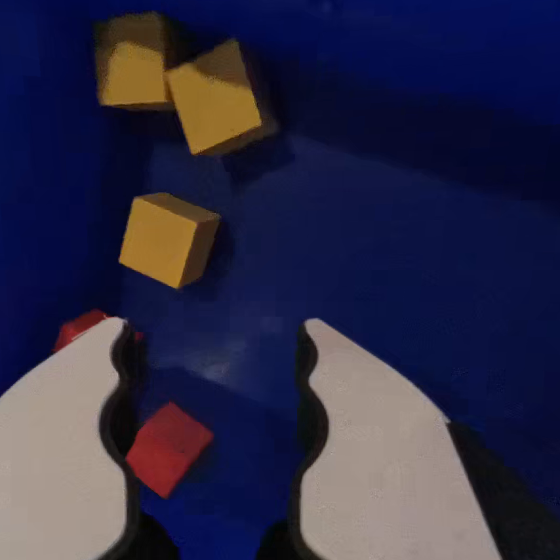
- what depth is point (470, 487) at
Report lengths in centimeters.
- It's roughly 8 centimeters from the lens.
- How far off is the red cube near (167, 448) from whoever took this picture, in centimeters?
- Roughly 20 centimeters from the viewpoint.
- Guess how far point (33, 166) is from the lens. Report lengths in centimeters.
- 18 centimeters, roughly.
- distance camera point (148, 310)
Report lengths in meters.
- Close to 0.22 meters.
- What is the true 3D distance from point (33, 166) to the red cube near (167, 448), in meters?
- That's roughly 0.12 meters.
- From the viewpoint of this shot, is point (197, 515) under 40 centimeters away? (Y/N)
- Y
